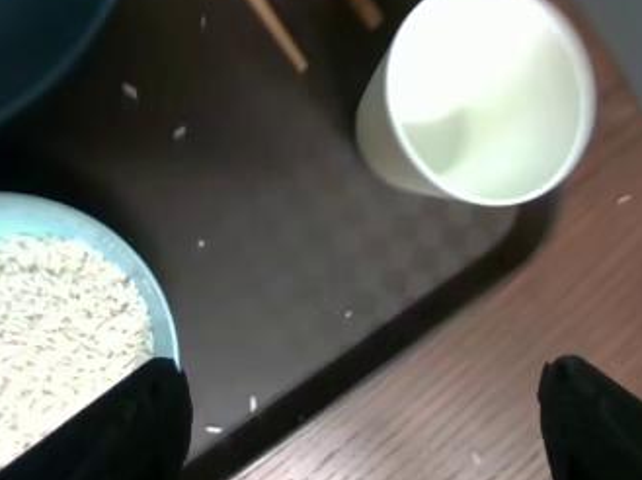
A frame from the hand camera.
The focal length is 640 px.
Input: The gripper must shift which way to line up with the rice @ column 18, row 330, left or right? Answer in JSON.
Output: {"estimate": "left"}
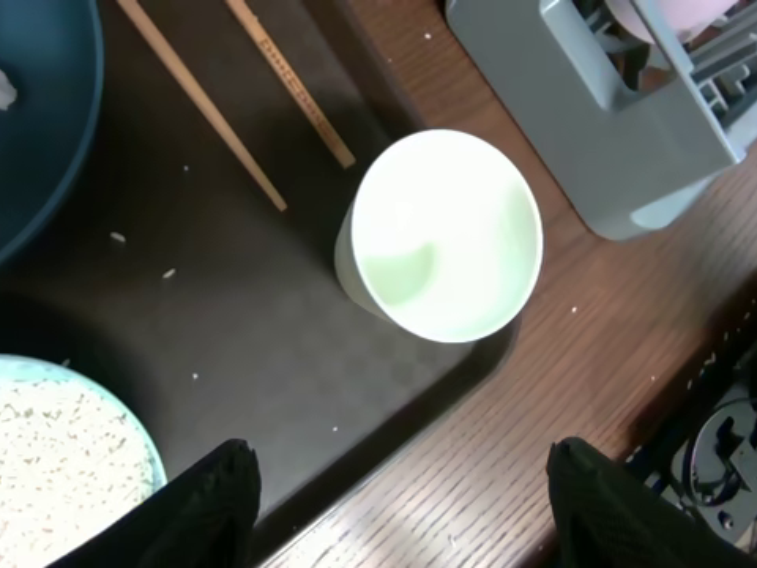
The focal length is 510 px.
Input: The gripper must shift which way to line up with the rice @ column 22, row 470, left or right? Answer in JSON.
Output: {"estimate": "left"}
